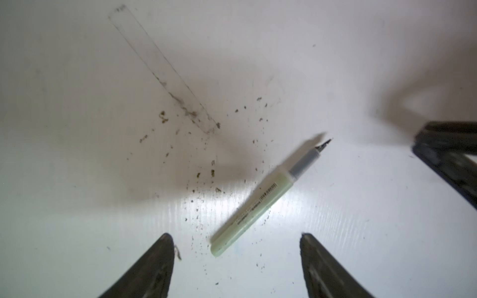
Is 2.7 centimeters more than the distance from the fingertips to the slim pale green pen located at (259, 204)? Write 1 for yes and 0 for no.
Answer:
0
